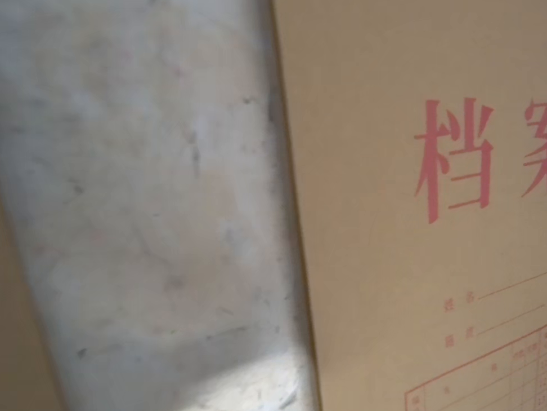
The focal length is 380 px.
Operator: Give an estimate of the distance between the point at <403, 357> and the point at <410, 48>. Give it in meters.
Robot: roughly 0.096m
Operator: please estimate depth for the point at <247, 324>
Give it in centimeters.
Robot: roughly 10.5cm
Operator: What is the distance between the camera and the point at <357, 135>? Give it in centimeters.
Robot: roughly 11.5cm
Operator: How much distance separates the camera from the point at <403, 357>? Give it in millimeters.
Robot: roughly 128mm
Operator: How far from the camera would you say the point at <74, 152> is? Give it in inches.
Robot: roughly 3.5in
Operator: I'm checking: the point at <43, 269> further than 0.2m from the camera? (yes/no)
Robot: no
